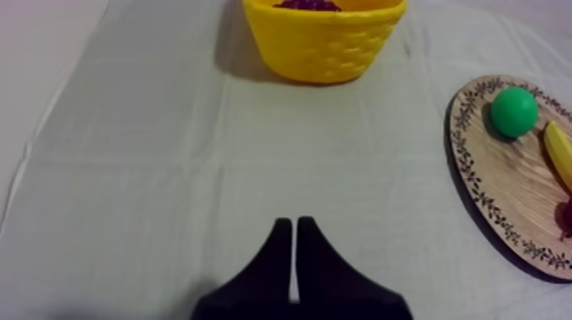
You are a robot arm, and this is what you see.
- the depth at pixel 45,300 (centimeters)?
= 24.6
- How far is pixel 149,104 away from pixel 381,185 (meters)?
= 0.294
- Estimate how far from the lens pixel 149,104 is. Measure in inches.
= 15.2
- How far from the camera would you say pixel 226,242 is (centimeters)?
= 29.4
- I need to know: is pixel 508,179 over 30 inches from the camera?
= No
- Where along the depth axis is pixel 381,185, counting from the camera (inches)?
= 13.1
